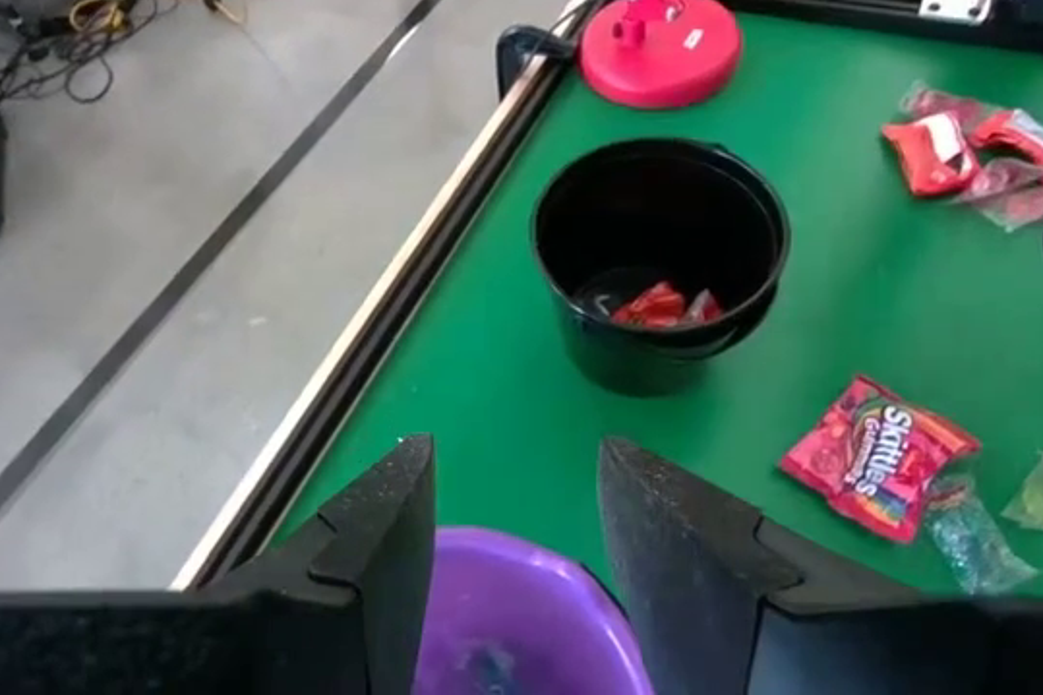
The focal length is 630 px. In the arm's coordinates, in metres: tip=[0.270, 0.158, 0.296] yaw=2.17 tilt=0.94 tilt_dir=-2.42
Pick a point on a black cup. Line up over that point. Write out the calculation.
Black cup: pixel (656, 211)
Where the gripper would land: (562, 643)
Error right in the picture ~ 0.087 m
Error up in the picture ~ 0.281 m
Picture right, in the arm's axes = (cos(yaw), sin(yaw)) = (cos(2.17), sin(2.17)) = (-0.564, 0.826)
Picture up, in the arm's axes = (-sin(yaw), cos(yaw)) = (-0.826, -0.564)
Move = error right * picture right + error up * picture up = 0.087 * (-0.564, 0.826) + 0.281 * (-0.826, -0.564) = (-0.281, -0.087) m
New position = tip + move = (0.270, 0.158) + (-0.281, -0.087) = (-0.011, 0.071) m
Length of the move = sqrt((-0.281)**2 + (-0.087)**2) = 0.294 m
Lined up before moving (within 0.02 m)? 0.294 >= 0.02, so no
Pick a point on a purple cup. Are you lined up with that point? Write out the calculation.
Purple cup: pixel (527, 634)
Where the gripper would land: (562, 643)
Error right in the picture ~ -0.020 m
Error up in the picture ~ 0.013 m
Picture right, in the arm's axes = (cos(yaw), sin(yaw)) = (cos(2.17), sin(2.17)) = (-0.564, 0.826)
Picture up, in the arm's axes = (-sin(yaw), cos(yaw)) = (-0.826, -0.564)
Move = error right * picture right + error up * picture up = -0.020 * (-0.564, 0.826) + 0.013 * (-0.826, -0.564) = (0.001, -0.024) m
New position = tip + move = (0.270, 0.158) + (0.001, -0.024) = (0.271, 0.134) m
Length of the move = sqrt(0.001**2 + (-0.024)**2) = 0.024 m
Lined up (within 0.02 m)? 0.024 >= 0.02, so no
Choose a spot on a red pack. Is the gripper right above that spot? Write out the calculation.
Red pack: pixel (879, 446)
Where the gripper would land: (562, 643)
Error right in the picture ~ 0.197 m
Error up in the picture ~ 0.117 m
Picture right, in the arm's axes = (cos(yaw), sin(yaw)) = (cos(2.17), sin(2.17)) = (-0.564, 0.826)
Picture up, in the arm's axes = (-sin(yaw), cos(yaw)) = (-0.826, -0.564)
Move = error right * picture right + error up * picture up = 0.197 * (-0.564, 0.826) + 0.117 * (-0.826, -0.564) = (-0.208, 0.097) m
New position = tip + move = (0.270, 0.158) + (-0.208, 0.097) = (0.062, 0.255) m
Length of the move = sqrt((-0.208)**2 + 0.097**2) = 0.230 m
Lined up (within 0.02 m)? 0.230 >= 0.02, so no
